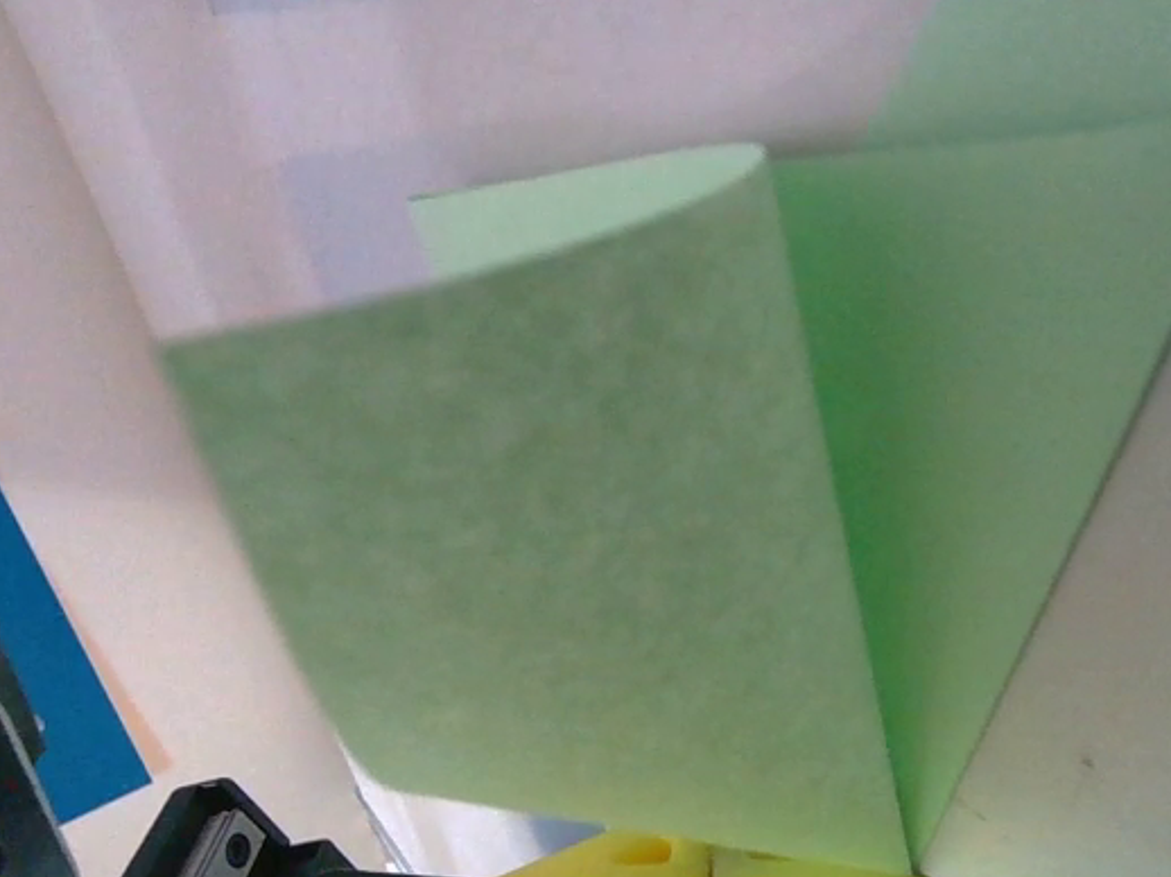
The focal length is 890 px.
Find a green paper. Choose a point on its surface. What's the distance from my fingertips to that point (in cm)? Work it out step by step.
Where the fingertips would meet: at (713, 848), depth ≈ 9.4 cm
Green paper: at (532, 498), depth ≈ 5.6 cm
Forward = object depth − fingertip depth = 5.6 − 9.4 = -3.8 cm
Right of the fingertips ≈ -1.2 cm
Down from the fingertips ≈ -3.6 cm
Total distance = √(forward² + right² + down²) = √((-3.8)² + (-1.2)² + (-3.6)²) = 5.4 cm
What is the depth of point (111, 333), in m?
0.631
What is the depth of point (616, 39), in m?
0.064
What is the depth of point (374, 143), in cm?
11.2
